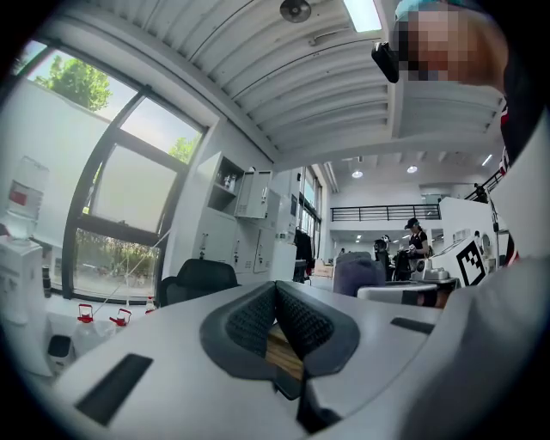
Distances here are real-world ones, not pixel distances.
The direct distance between the spot at pixel (344,143) and the spot at pixel (243,191) works out to 5.5 feet.
In camera coordinates, the spot at pixel (310,138) has a depth of 6.4 feet.
In this image, the depth of the spot at pixel (271,307) is roughly 0.3 feet.
The distance between the lens and the spot at pixel (302,213) is 13.6 feet.
From where the picture was taken, the spot at pixel (266,197) is about 3.4 feet away.
The spot at pixel (243,191) lies at roughly 3.6 feet from the camera.
